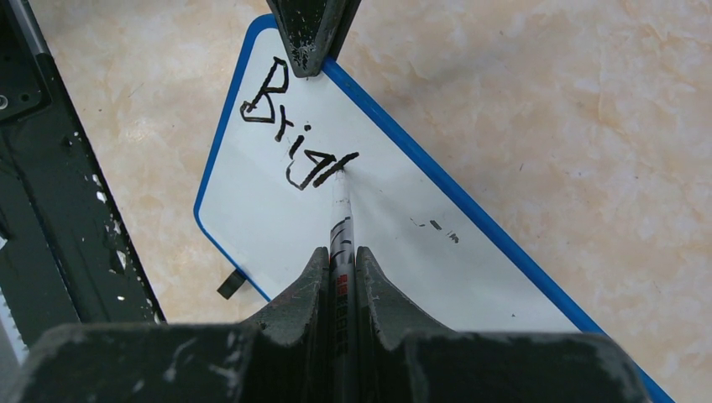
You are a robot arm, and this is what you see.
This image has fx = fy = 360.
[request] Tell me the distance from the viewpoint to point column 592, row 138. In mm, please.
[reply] 341
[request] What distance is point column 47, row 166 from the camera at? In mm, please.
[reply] 331
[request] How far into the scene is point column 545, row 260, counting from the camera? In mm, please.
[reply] 338
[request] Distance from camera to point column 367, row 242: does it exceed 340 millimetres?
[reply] no
